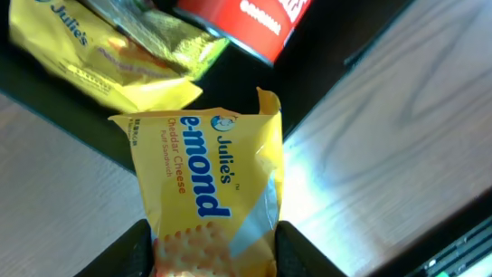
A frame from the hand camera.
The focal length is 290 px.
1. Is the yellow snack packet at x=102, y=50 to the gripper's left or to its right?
left
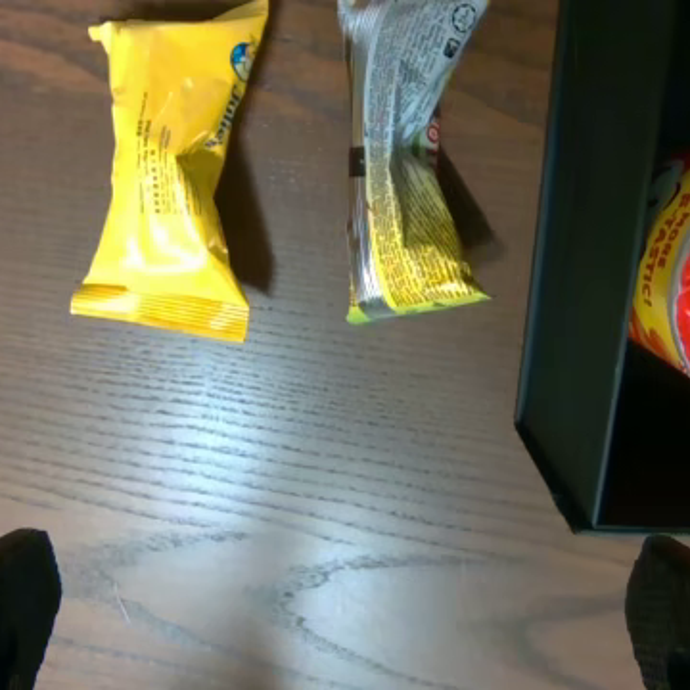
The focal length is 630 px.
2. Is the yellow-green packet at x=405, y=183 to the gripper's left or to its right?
right
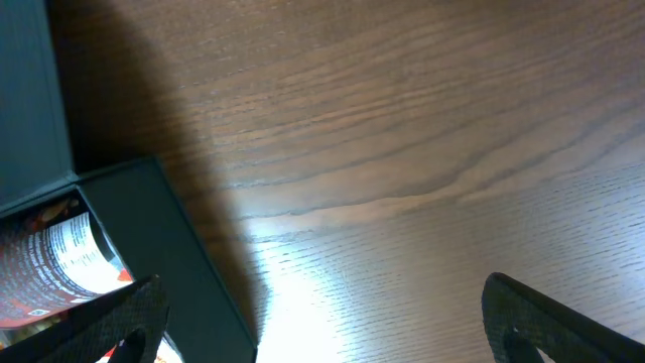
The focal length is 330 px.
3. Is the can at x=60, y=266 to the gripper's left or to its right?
left
